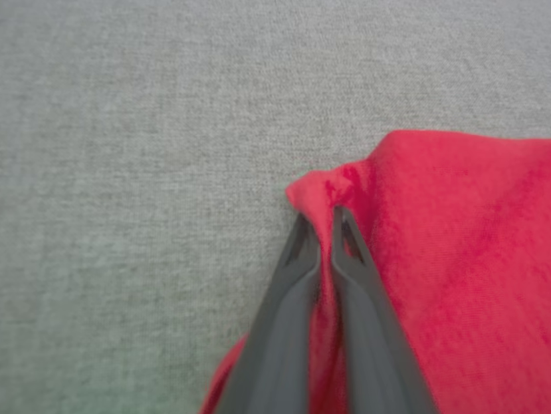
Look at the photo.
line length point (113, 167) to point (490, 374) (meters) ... 0.12
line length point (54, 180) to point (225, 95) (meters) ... 0.06
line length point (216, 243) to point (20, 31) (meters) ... 0.12
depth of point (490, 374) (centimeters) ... 8
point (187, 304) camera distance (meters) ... 0.09
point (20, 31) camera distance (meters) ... 0.13
